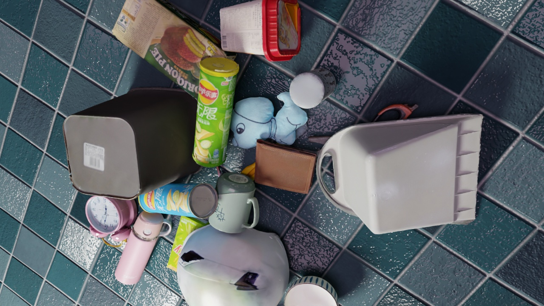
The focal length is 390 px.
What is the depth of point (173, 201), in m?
0.794
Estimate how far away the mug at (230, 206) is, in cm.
80.9
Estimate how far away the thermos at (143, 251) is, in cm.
95.7
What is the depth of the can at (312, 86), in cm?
68.8
